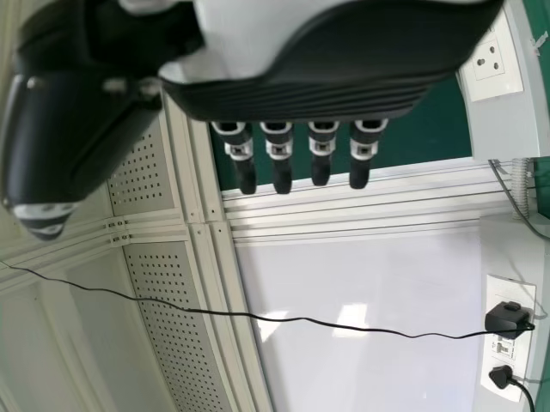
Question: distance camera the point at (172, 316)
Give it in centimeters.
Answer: It's 73.8 cm away.

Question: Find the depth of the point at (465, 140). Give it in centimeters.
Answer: 42.2 cm or so.

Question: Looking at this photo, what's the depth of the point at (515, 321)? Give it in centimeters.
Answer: Estimated at 31.5 cm.

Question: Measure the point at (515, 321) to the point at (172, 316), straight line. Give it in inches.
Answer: Around 28.0 in, point to point.

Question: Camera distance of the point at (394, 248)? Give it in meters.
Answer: Somewhere near 0.496 m.

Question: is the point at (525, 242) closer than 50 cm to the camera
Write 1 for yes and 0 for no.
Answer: 1

